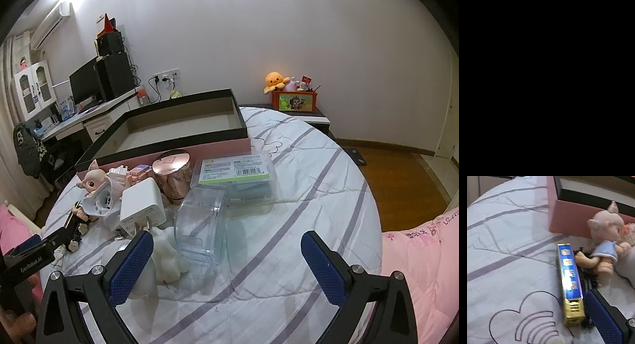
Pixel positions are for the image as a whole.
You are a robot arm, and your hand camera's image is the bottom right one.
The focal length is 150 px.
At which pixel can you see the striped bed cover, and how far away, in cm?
[498, 236], 16.3 cm

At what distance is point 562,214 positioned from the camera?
17.6 centimetres

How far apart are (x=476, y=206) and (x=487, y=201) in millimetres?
21

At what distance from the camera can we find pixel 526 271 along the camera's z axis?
0.464ft

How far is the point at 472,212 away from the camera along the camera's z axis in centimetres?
18.5

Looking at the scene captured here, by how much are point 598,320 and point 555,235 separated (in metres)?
0.120

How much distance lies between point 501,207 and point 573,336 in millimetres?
185

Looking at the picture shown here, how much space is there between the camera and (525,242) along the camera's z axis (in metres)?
0.166

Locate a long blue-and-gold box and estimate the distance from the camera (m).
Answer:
(569,281), 0.126 m

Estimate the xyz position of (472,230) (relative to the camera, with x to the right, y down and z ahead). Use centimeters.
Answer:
(-9.1, -3.5, 16.1)

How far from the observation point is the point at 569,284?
0.407 feet

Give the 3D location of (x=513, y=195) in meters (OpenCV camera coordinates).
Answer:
(-0.060, -0.107, 0.233)

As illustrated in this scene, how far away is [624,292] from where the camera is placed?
15.3 cm

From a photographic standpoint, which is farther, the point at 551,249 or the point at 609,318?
the point at 551,249

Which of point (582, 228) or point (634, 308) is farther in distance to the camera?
point (582, 228)

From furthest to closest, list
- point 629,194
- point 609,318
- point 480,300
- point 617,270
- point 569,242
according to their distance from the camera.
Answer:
point 629,194
point 569,242
point 617,270
point 480,300
point 609,318

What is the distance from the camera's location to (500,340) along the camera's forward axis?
97 mm

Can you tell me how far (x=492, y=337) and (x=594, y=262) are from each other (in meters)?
0.105

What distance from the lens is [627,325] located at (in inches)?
2.93
